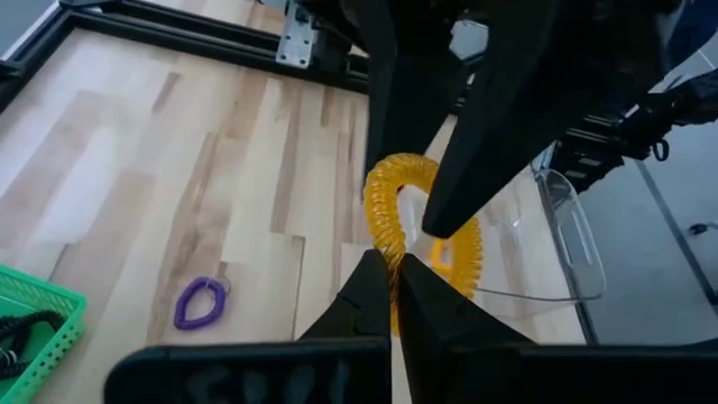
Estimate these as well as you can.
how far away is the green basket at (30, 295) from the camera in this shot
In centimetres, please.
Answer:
30.0
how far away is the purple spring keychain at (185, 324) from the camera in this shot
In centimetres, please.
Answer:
34.0
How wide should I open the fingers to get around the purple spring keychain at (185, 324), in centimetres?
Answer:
4.4
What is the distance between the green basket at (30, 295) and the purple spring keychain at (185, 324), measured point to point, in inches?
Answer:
4.8
